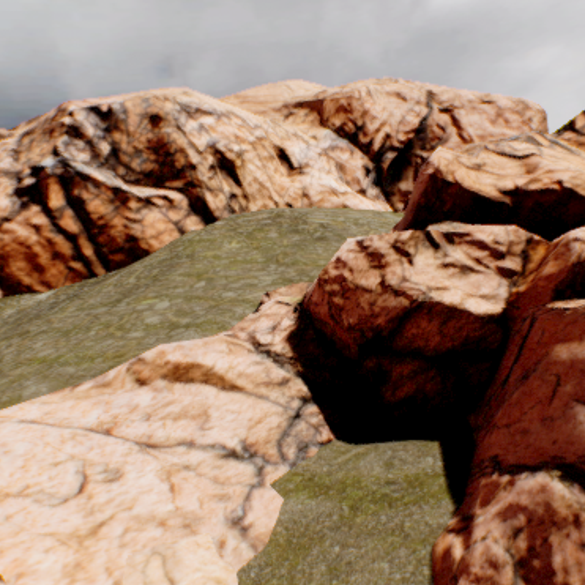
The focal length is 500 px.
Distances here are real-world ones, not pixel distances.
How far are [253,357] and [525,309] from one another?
279 inches

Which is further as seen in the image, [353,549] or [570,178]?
[570,178]

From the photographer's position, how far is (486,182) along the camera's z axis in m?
14.6

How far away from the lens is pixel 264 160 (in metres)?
45.6

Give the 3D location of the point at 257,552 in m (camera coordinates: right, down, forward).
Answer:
(-0.59, 4.45, 8.51)

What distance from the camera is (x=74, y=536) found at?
8.49 meters

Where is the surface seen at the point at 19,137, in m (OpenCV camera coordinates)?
(-22.30, -12.62, 42.15)

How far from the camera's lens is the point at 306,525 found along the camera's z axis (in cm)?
893

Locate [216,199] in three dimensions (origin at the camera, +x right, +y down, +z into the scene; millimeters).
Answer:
(-5985, -7366, 40442)

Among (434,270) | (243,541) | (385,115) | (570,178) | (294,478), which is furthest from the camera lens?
(385,115)

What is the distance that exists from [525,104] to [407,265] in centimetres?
5803

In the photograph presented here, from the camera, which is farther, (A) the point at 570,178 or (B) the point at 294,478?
(A) the point at 570,178

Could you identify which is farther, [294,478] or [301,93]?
[301,93]

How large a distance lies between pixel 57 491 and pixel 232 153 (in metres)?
36.8

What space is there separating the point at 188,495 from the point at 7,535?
3109 mm

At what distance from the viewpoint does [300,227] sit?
34220 millimetres

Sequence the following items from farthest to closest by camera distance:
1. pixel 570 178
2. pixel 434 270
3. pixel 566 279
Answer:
pixel 570 178
pixel 434 270
pixel 566 279

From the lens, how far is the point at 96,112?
40224 millimetres

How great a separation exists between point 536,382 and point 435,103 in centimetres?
5756

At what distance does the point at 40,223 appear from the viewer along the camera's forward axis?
1446 inches

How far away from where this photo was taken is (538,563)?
17.6 feet

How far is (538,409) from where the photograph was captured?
7338 mm

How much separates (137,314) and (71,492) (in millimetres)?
13232
